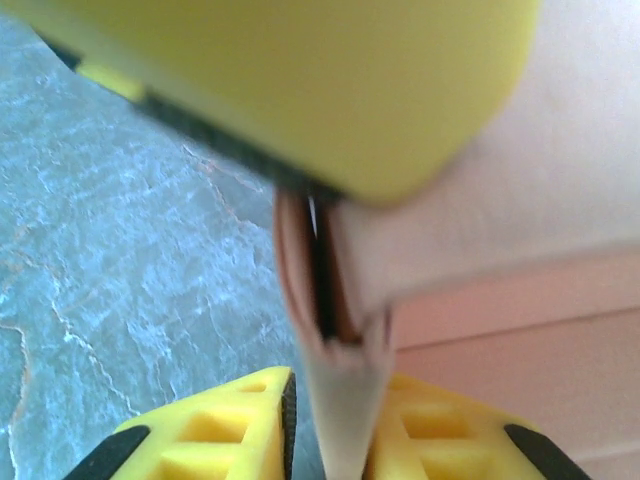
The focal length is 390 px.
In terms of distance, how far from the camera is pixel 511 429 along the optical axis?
0.203 ft

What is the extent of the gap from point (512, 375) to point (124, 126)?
0.769 ft

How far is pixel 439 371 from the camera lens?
0.116 metres

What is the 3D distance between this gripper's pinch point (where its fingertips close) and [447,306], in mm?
52

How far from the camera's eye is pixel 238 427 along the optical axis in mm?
70

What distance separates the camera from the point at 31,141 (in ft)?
0.749

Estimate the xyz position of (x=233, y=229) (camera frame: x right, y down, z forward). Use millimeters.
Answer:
(-39, -3, 167)

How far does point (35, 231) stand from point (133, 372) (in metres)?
0.097

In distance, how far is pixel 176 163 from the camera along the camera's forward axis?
0.201 meters

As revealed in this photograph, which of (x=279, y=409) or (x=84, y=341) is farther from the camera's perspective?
(x=84, y=341)

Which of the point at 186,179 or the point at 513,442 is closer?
the point at 513,442

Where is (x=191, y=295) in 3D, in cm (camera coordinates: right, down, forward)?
(-5.0, 2.2, 14.7)

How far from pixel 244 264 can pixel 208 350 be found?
36 mm

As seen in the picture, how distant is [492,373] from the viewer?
11.4 cm

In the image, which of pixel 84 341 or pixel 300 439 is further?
pixel 84 341

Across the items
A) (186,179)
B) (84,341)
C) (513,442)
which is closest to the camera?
(513,442)

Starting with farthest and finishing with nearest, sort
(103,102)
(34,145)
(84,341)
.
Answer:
(103,102)
(34,145)
(84,341)

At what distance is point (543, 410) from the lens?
106 millimetres

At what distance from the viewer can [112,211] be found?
181mm

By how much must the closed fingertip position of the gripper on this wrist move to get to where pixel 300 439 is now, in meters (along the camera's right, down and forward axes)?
(-0.007, 0.023, 0.018)

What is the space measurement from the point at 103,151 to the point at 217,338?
14.3 centimetres

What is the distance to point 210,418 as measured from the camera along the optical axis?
0.229 feet

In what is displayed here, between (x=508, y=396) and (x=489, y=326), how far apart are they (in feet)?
0.069

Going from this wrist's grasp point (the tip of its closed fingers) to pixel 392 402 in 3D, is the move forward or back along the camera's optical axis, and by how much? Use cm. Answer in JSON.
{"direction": "back", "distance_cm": 2.2}

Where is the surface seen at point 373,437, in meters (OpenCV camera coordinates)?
(0.008, 0.033, 0.063)

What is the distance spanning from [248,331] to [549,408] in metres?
0.093

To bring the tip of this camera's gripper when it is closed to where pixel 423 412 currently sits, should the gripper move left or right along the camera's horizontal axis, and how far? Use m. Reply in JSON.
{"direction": "right", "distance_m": 0.017}
